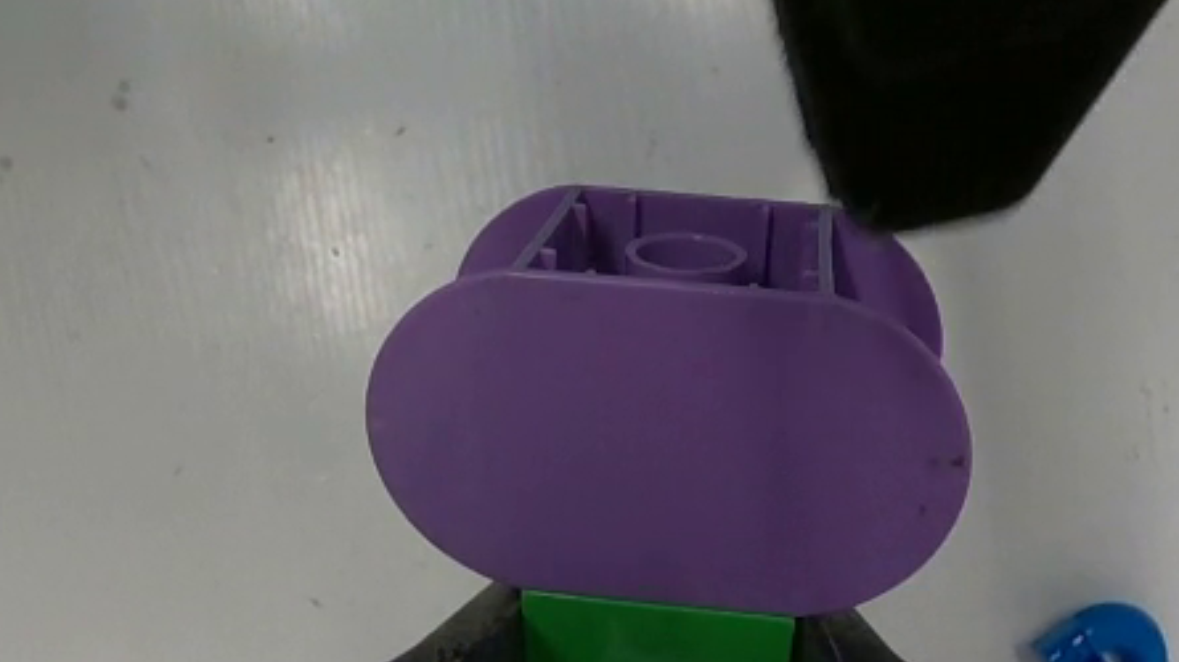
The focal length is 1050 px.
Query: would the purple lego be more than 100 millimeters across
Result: Nope.
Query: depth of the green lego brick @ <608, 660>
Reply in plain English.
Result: Depth: 127 millimeters.
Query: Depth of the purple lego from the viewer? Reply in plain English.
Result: Somewhere near 105 millimeters.
